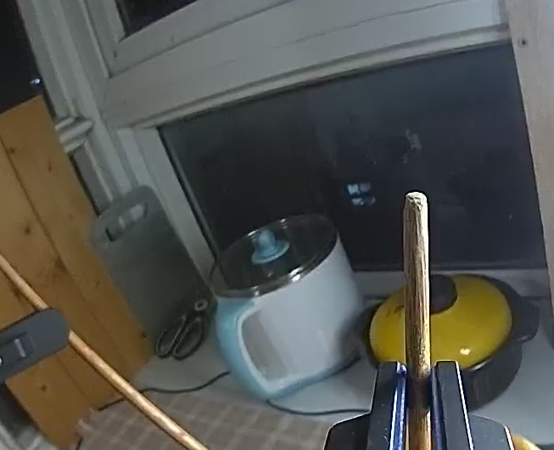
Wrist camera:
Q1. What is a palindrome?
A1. A palindrome is a word or phrase that reads the same forwards and backwards.

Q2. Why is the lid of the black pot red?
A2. It isn't red; it's yellow.

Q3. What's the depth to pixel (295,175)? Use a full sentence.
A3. The picture puts pixel (295,175) at a depth of 75.0 centimetres.

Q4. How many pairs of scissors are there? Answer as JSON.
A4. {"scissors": 1}

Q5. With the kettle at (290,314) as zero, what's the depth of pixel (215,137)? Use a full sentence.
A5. The depth gap between the kettle at (290,314) and the farther pixel (215,137) is 22.8 centimetres.

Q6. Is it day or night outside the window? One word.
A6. Night

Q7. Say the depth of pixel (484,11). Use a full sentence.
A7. Measured from the camera, pixel (484,11) is 42.6 centimetres away.

